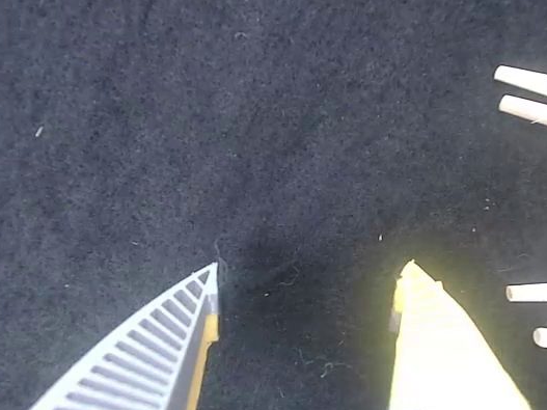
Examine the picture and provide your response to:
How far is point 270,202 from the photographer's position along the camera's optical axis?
0.13 metres

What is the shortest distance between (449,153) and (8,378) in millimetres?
140

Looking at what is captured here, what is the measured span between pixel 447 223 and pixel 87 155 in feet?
0.33

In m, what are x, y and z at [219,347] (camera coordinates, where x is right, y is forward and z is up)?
(-0.015, 0.135, -0.041)

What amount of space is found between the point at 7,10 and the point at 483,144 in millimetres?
133

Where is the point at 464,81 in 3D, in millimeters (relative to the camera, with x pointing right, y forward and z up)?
(52, 130, 34)

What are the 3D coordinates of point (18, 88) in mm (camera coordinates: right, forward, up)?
(-68, 127, 31)

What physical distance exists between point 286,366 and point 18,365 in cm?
7.6

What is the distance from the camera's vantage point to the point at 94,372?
3.51 inches

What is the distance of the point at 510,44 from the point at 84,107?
117mm

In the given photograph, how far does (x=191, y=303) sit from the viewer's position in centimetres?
10.9

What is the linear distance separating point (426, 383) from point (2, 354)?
11.5 cm

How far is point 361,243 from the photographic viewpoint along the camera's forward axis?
0.437ft

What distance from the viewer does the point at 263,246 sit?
5.21 inches

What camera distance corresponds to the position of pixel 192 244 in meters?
0.13

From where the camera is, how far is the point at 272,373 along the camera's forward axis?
0.445ft

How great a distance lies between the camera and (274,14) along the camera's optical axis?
0.13 metres

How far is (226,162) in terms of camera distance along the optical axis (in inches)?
5.12
